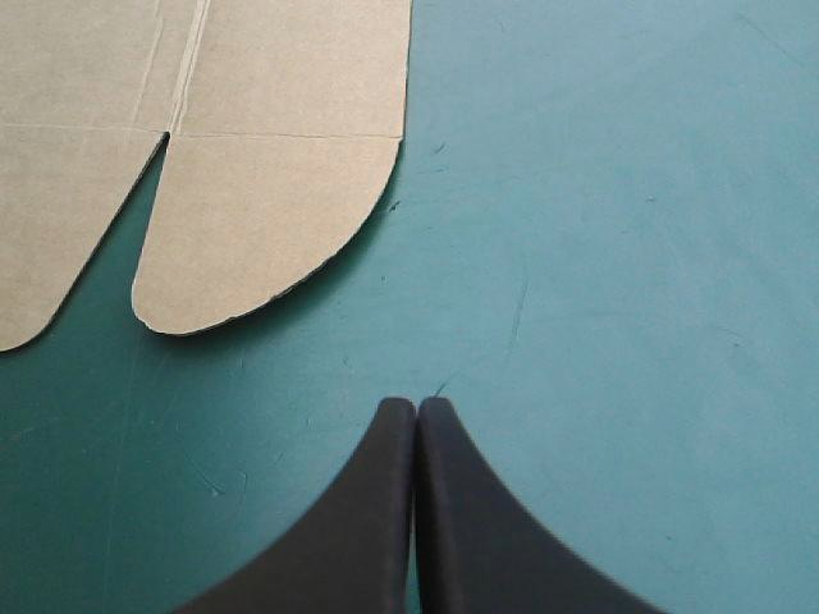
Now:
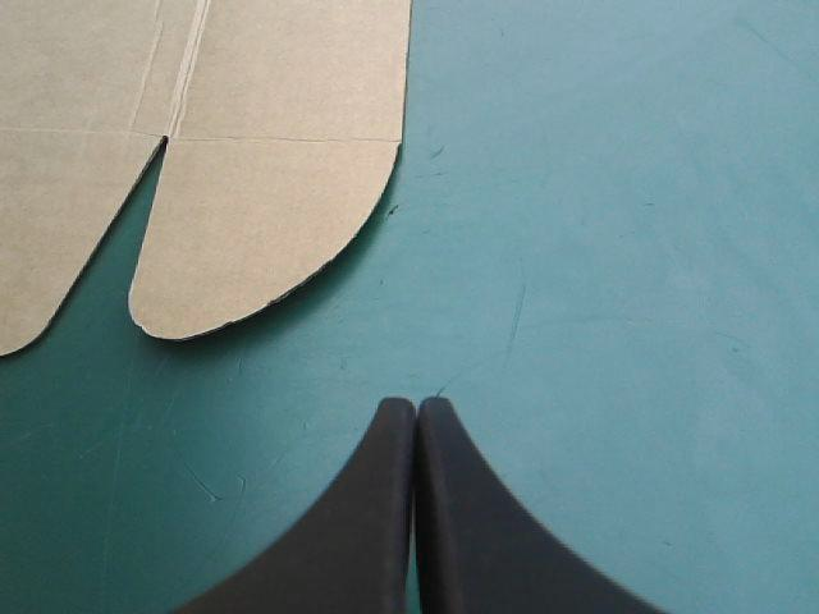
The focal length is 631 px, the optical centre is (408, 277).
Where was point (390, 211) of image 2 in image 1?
[392, 207]
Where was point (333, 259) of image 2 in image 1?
[334, 255]
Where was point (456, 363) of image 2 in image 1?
[457, 359]
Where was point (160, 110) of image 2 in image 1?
[162, 106]
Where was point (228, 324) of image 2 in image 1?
[230, 319]
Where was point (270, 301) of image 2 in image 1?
[272, 296]
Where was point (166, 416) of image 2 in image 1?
[169, 411]
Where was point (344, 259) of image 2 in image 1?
[346, 255]
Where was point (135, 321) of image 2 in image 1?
[137, 317]
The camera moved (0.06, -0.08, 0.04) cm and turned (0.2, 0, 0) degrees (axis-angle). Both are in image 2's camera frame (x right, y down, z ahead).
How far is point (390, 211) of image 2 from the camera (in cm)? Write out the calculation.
Same point in image 1: (392, 207)
Lens distortion: small
Without the rotation = (392, 207) rotated by (-0.2, 0, 0) degrees = (392, 209)
Disparity in x = 392 - 390 = 2 px, too small to triangulate
Depth ~ 25.4 cm
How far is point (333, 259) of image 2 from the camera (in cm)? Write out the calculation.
Same point in image 1: (334, 255)
Lens distortion: small
Without the rotation = (334, 255) rotated by (-0.2, 0, 0) degrees = (334, 257)
Disparity in y = 257 - 259 = -2 px, too small to triangulate
Depth ~ 24.5 cm
